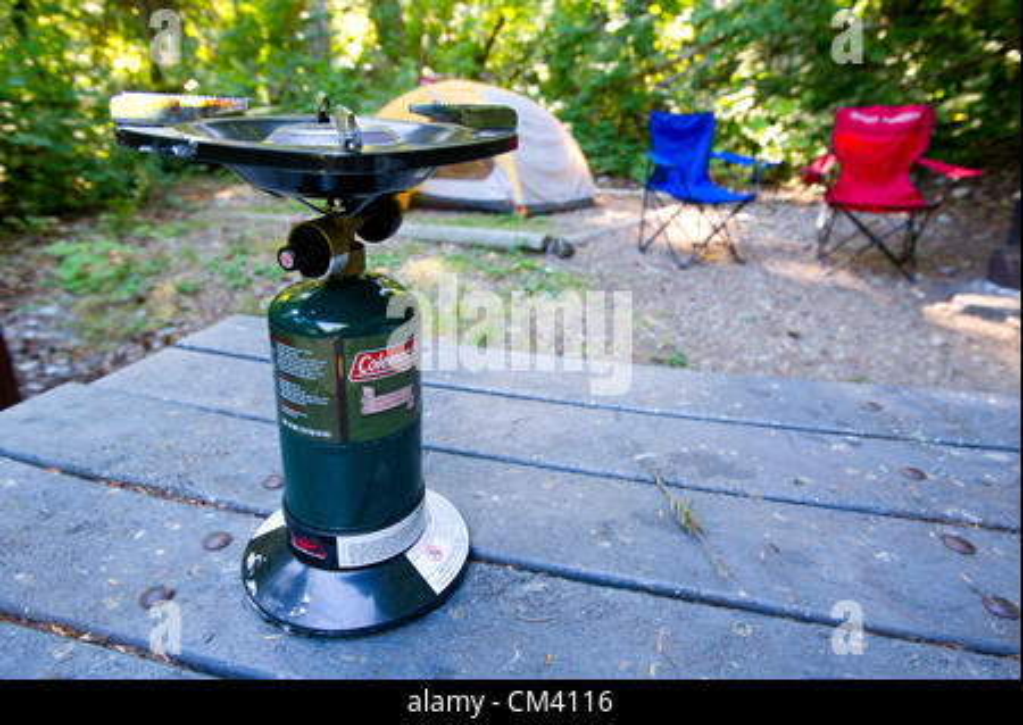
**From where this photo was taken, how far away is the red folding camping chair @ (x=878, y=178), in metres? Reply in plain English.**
About 4.19 metres from the camera.

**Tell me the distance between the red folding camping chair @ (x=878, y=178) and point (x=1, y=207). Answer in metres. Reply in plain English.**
Straight line: 4.82 metres.

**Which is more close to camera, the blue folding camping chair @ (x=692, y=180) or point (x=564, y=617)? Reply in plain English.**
Point (x=564, y=617) is nearer the lens.

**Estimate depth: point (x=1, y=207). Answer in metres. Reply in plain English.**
Somewhere near 4.06 metres.

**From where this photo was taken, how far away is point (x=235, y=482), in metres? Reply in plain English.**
Maybe 1.60 metres.

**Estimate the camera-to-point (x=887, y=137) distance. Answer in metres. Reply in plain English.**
Around 4.11 metres.

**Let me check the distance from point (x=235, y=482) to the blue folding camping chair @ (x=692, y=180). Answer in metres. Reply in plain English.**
About 3.50 metres, straight-line.

